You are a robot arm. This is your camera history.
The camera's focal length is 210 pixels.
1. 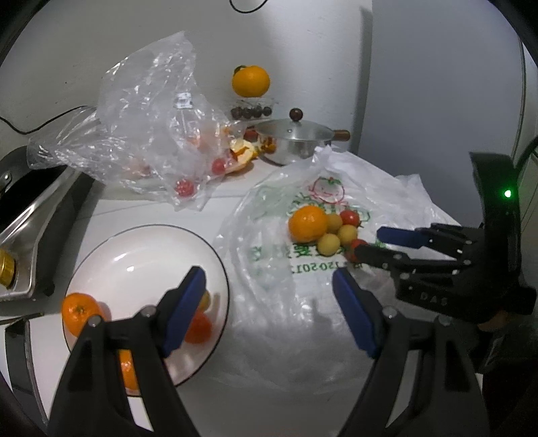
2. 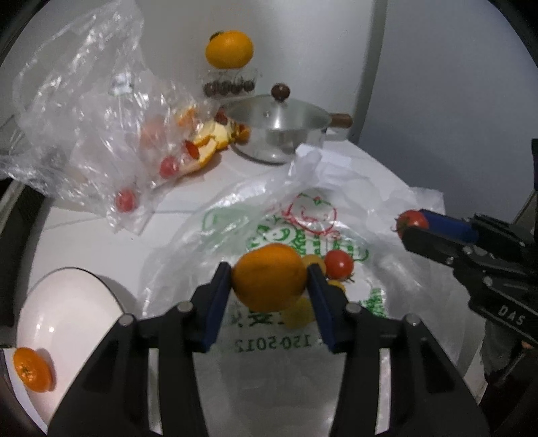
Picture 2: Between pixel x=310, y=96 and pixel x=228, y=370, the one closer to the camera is pixel x=228, y=370.
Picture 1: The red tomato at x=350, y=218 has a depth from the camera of 243 mm.
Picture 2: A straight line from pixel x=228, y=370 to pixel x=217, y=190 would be 201 mm long.
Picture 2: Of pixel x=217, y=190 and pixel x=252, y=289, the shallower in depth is pixel x=252, y=289.
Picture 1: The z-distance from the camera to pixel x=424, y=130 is 401 mm.
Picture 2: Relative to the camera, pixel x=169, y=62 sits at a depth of 334 mm.
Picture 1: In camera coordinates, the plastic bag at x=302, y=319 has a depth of 162 mm.
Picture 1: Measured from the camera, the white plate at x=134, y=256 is 195 mm away.
